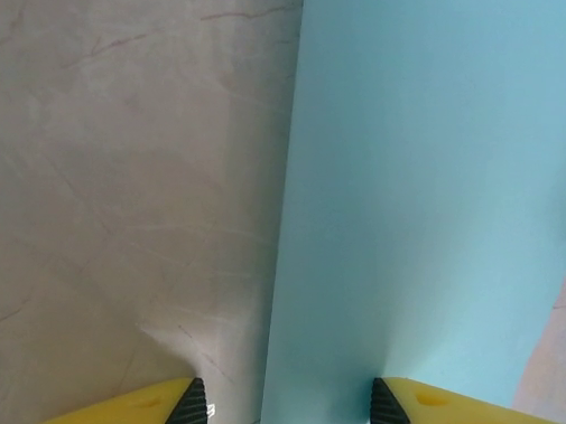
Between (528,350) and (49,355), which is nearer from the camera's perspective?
(49,355)

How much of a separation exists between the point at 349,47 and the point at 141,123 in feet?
0.124

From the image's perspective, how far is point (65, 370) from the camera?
0.243 ft

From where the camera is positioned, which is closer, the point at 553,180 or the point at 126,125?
the point at 126,125

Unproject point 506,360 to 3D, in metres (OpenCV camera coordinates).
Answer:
(0.084, 0.056, 0.163)

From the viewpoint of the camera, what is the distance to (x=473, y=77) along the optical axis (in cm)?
9.5

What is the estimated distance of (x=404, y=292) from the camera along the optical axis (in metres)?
0.108

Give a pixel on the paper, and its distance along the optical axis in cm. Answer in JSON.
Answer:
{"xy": [447, 187], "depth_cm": 10.3}

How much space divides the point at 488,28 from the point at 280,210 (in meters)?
0.057

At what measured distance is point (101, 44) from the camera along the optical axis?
0.061m

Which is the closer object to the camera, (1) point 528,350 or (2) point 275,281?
(2) point 275,281

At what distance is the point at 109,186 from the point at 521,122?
3.86 inches

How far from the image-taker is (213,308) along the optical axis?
0.087 m

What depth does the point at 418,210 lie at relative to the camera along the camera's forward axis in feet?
0.329

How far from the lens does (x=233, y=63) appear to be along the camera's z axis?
7.2 centimetres

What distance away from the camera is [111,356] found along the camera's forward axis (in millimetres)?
78

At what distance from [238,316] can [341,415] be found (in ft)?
0.143

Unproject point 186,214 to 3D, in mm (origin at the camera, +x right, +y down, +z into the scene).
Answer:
(-17, 0, 77)
